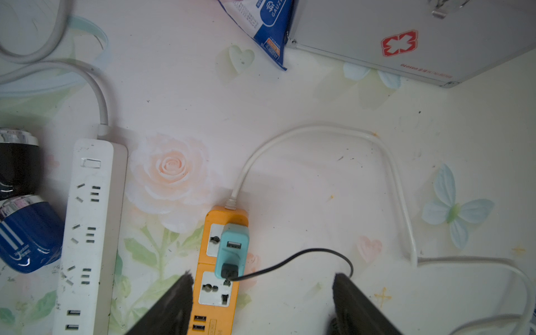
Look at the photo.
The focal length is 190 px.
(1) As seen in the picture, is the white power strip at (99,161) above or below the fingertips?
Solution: above
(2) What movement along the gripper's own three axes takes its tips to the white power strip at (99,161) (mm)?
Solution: 180 mm to the left, 10 mm up, 125 mm forward
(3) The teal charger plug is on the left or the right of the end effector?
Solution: left
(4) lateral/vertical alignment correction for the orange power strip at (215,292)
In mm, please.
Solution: 55 mm to the left, 116 mm down
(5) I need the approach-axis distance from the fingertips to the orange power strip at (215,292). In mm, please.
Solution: 71 mm
